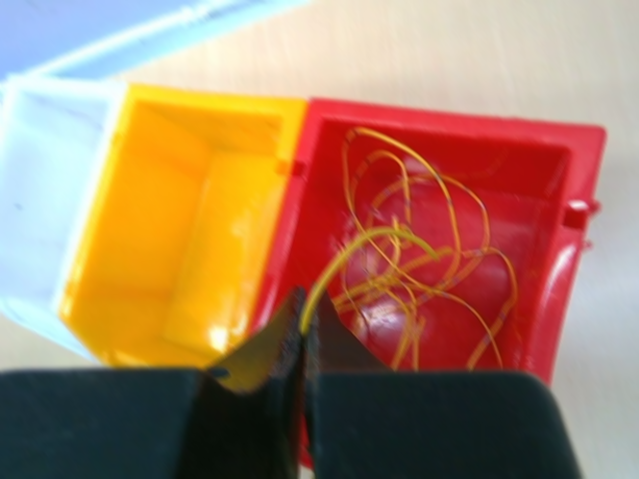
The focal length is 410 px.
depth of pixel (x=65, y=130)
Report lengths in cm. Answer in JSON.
{"result_cm": 32.0}
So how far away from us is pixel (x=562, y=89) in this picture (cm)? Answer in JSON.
{"result_cm": 22.1}
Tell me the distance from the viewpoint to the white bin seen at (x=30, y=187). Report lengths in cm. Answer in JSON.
{"result_cm": 30.7}
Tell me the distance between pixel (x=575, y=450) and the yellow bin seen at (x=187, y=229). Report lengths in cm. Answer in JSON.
{"result_cm": 26.2}
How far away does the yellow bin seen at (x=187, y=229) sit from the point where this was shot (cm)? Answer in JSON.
{"result_cm": 29.3}
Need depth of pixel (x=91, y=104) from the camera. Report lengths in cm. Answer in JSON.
{"result_cm": 26.8}
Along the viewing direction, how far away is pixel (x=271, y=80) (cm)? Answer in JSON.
{"result_cm": 29.7}
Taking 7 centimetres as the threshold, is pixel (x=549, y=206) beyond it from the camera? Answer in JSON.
{"result": true}
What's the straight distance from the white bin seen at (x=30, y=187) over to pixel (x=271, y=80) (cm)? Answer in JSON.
{"result_cm": 19.7}
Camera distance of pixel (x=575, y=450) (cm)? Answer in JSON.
{"result_cm": 19.4}
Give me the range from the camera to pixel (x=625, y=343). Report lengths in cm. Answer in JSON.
{"result_cm": 19.3}
